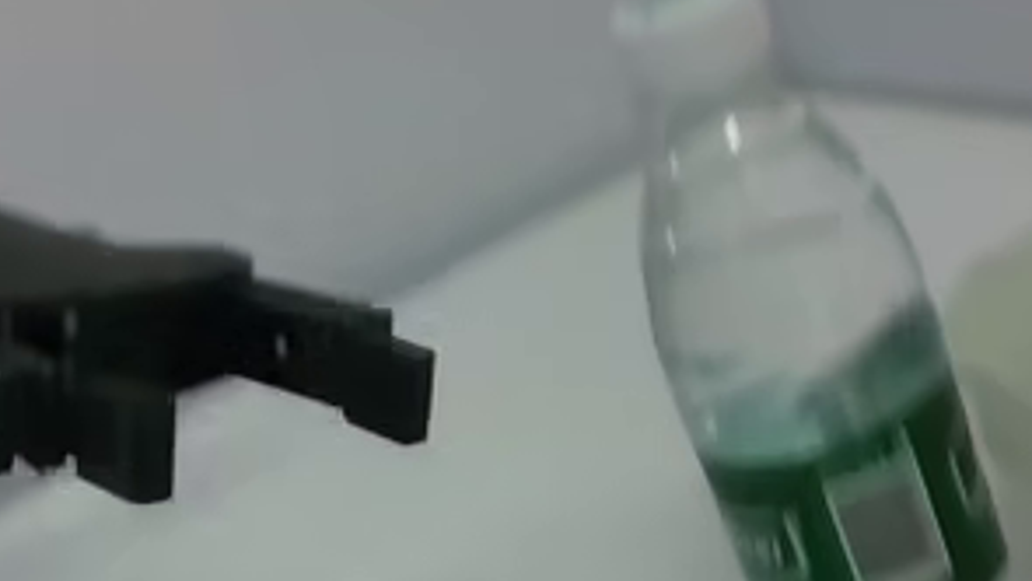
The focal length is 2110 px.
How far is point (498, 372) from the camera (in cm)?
79.7
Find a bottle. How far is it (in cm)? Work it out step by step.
Position in the image: (792, 316)
Edges: (681, 406), (937, 310)
Span in the image = sqrt((937 - 681)**2 + (406 - 310)**2) = 273 px
True span ~ 5.8 cm
Distance from the camera = focal length * true span / span in the image = 2110 * 5.8 / 273 = 44.8 cm
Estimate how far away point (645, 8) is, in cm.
42.8
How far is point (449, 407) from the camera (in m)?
0.785
